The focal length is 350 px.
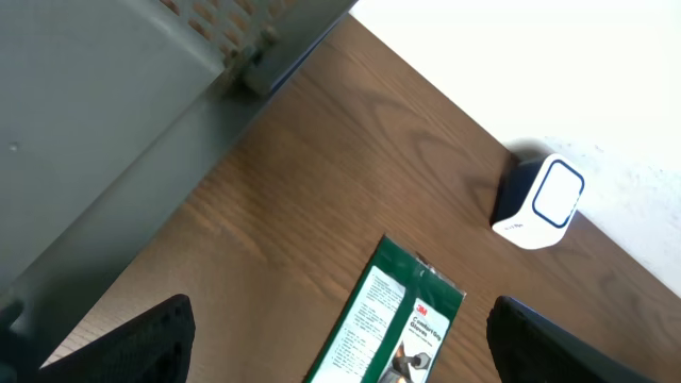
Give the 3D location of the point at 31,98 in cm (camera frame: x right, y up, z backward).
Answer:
(-28.0, 8.5, -30.8)

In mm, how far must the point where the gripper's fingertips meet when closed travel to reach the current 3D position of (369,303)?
322

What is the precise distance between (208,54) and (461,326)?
454 mm

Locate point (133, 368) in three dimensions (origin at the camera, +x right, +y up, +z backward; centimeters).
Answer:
(-4.2, -3.6, -6.9)

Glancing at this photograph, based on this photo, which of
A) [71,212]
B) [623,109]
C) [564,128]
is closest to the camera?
[71,212]

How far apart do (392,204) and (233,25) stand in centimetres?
27.3

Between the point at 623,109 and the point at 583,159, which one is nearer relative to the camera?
the point at 623,109

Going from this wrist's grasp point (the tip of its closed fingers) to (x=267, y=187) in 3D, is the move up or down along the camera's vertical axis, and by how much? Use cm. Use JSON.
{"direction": "up", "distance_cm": 3.9}

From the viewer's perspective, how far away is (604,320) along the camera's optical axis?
0.585m

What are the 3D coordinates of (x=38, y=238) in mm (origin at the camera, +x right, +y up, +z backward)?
(-258, -39, -290)

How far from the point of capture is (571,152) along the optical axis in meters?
0.522

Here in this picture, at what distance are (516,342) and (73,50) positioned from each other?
0.425m

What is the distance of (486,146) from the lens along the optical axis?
55.0 cm

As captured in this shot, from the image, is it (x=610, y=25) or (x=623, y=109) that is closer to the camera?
(x=610, y=25)

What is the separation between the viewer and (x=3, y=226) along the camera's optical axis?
0.929 ft

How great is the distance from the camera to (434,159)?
1.636 ft

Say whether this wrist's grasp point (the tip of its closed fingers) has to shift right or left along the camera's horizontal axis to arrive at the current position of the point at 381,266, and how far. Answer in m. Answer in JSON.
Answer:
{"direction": "right", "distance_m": 0.048}

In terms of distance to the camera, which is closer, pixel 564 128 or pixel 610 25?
pixel 610 25

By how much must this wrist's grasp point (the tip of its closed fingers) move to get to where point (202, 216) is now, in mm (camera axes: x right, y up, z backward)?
(-142, 9, -257)

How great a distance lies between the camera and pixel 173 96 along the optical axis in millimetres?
358

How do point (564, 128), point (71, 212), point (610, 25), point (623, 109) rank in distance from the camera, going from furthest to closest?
point (564, 128) > point (623, 109) > point (610, 25) > point (71, 212)

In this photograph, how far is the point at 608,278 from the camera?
61.4 centimetres

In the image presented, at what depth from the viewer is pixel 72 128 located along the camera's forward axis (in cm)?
31.6

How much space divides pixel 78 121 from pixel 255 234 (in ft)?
0.645

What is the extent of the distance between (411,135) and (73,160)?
388 mm

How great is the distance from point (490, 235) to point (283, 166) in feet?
1.059

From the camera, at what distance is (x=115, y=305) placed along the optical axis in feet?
1.006
